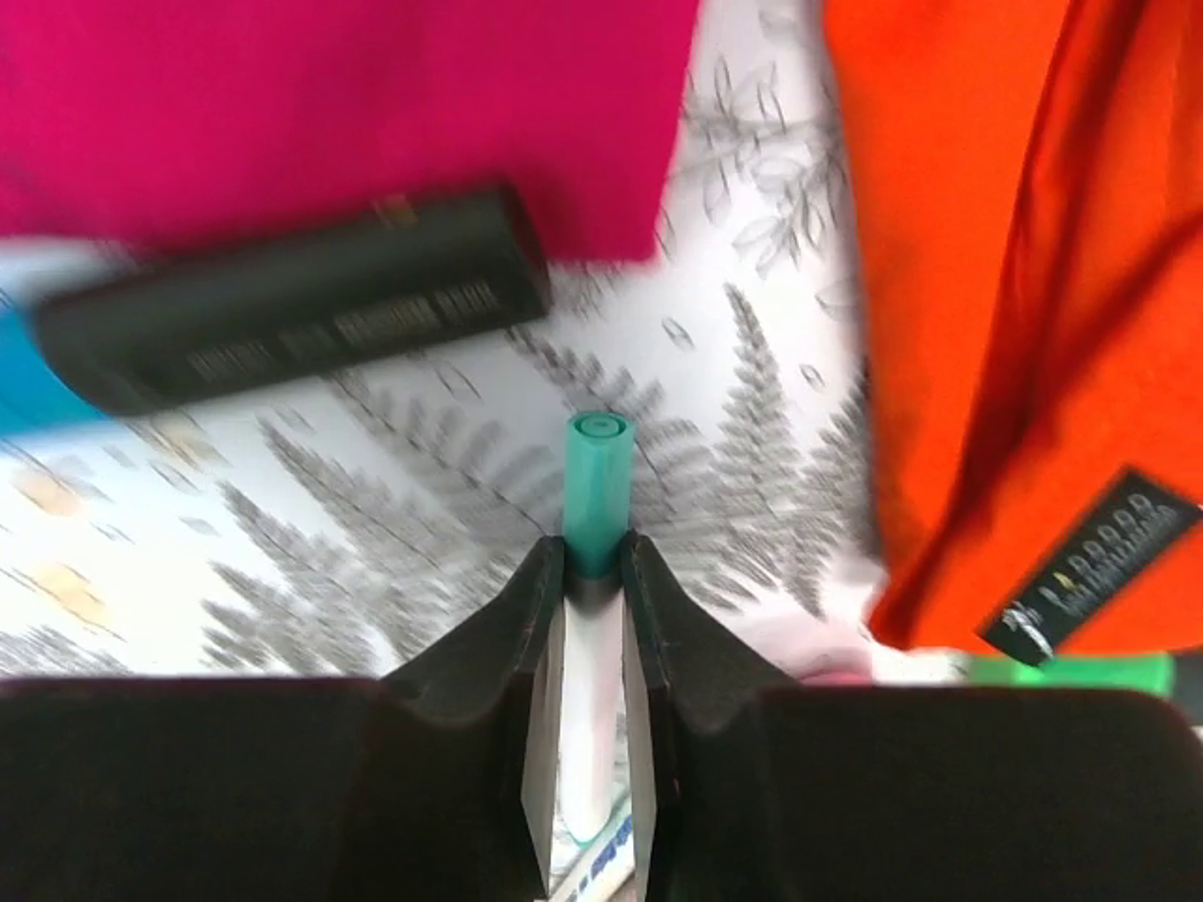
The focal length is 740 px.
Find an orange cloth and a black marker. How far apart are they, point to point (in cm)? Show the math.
Orange cloth: pixel (1015, 282), depth ≈ 10.9 cm
Black marker: pixel (301, 301), depth ≈ 10.1 cm
Gap across the image ≈ 10.3 cm
Depth gap = 10.9 - 10.1 = 0.8 cm
Total distance = √(gap across the image² + depth gap²) = √(10.3² + 0.8²) = 10.3 cm
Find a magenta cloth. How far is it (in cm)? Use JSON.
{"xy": [339, 94], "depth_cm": 9.0}
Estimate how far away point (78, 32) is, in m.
0.085
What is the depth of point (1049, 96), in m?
0.096
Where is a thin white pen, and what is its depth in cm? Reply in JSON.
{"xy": [598, 480], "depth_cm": 13.1}
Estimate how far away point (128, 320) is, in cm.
10.4
